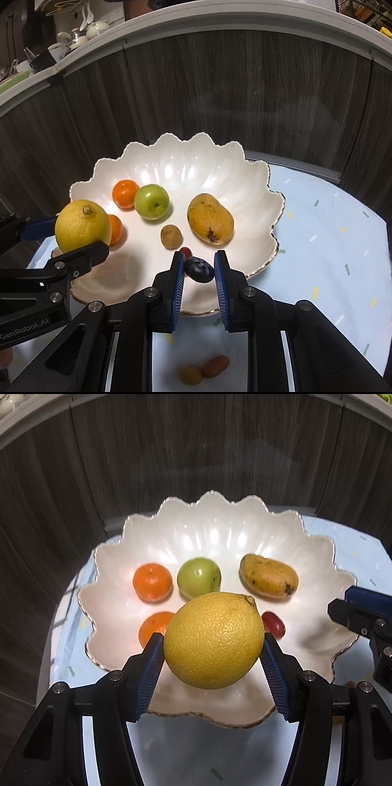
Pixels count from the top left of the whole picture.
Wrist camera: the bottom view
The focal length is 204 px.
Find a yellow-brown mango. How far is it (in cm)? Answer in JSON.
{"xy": [269, 576], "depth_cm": 21.8}
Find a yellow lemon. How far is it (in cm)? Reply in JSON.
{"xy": [214, 639], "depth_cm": 9.3}
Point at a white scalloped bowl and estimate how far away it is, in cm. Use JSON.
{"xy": [214, 518], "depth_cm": 28.1}
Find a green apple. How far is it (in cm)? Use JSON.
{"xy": [199, 577], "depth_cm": 20.8}
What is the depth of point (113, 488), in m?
0.395
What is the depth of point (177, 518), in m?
0.271
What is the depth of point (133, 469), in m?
0.369
